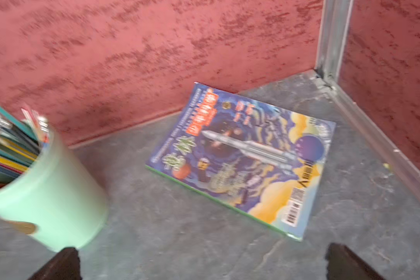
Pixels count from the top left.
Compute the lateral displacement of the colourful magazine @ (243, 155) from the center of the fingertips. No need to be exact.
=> 3 in to the right.
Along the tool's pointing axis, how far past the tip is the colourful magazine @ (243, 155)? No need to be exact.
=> 11 in.
